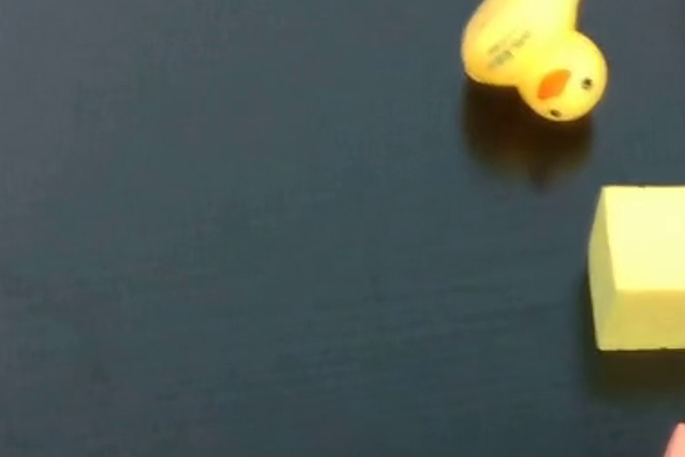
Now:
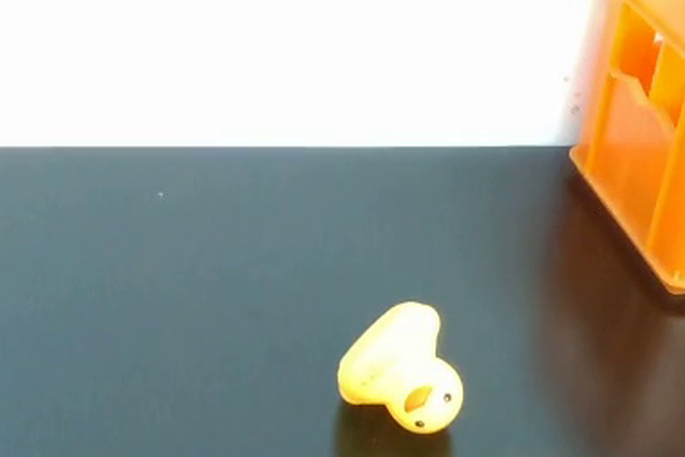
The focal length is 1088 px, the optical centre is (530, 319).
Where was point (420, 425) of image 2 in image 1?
[556, 114]
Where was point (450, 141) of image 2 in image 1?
out of view
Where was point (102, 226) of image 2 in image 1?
out of view
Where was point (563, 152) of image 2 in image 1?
out of view
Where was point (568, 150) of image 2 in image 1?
out of view
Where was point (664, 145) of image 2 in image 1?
out of view
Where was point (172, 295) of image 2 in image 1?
out of view
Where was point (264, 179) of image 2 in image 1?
out of view
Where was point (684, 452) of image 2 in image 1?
out of view
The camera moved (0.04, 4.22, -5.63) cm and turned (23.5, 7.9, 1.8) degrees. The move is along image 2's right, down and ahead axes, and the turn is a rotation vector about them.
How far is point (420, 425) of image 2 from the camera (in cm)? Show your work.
Same point in image 1: (556, 114)
Lens distortion: small
With the camera's turn undone = (556, 114) rotated by (-23.5, -7.9, -1.8) degrees = (404, 569)
Shift in y = 569 − 425 = 144 px
Pixels from centre = 569 − 319 = 250 px
Depth = (focal length × move down − pixels from centre × move ahead) ÷ shift = (1088 × 4.22 − 250 × (-5.63)) ÷ 144 = (4591.36 − (-1407.5)) ÷ 144 = 5998.86 ÷ 144 = 41.7 cm
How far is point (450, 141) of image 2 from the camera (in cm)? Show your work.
Same point in image 1: out of view, so can't triangulate
Depth by eye ≈ 63.8 cm
